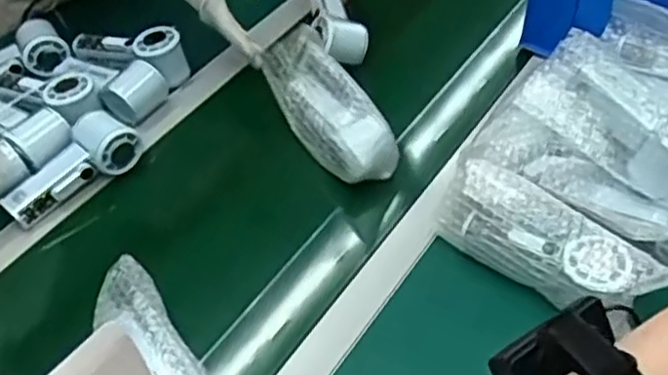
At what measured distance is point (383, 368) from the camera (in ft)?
2.42

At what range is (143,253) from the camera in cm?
137.1

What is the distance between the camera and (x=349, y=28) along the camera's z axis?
2.768 ft

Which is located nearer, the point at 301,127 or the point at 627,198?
the point at 627,198

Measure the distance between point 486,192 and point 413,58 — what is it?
83.3 centimetres

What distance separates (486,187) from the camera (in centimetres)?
65.0

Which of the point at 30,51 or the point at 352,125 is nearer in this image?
the point at 352,125

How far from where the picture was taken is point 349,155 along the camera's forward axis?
2.307ft

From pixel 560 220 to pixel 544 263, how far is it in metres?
0.04

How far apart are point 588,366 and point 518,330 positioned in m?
0.33

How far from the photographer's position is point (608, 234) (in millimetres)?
611

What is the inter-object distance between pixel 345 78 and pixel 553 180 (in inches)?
9.82

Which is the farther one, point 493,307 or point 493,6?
point 493,6

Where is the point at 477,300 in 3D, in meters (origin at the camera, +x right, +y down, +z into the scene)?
(0.142, 0.112, 0.686)

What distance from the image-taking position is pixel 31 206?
0.73 m

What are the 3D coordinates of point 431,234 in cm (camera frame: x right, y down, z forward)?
(9.8, 4.7, 69.5)

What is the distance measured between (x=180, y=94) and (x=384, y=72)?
676 millimetres

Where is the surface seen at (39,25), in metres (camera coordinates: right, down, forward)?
(-0.378, -0.208, 0.899)

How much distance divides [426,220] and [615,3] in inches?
12.59

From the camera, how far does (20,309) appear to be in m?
0.83

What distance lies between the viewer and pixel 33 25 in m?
0.90

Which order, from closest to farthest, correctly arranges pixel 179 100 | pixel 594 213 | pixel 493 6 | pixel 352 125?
pixel 594 213, pixel 352 125, pixel 179 100, pixel 493 6

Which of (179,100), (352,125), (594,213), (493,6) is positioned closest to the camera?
(594,213)
